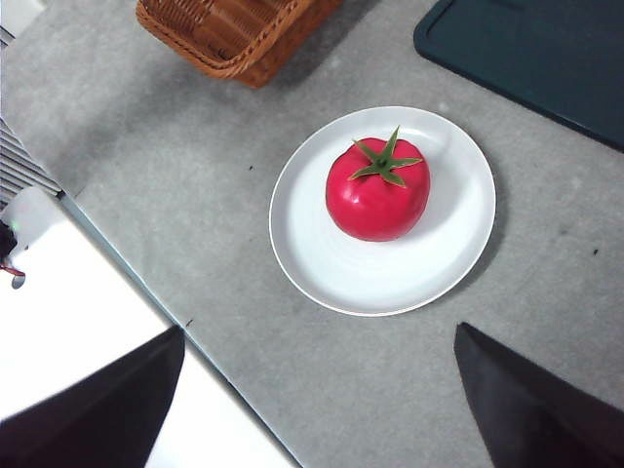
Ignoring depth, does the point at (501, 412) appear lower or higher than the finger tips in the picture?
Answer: lower
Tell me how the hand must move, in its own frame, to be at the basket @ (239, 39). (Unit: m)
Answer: left: 0.089 m, then up: 0.095 m, then forward: 0.430 m
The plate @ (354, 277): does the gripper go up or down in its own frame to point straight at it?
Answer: down
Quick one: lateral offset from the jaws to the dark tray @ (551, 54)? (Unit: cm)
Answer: right: 19.5 cm
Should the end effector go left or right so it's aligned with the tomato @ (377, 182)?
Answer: right
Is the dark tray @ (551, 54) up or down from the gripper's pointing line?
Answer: up
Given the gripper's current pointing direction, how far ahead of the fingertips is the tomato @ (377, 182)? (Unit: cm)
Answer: 20.0 cm
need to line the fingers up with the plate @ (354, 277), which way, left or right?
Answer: right
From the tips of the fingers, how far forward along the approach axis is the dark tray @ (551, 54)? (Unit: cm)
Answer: 29.6 cm
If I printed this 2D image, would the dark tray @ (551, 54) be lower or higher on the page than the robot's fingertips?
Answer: higher
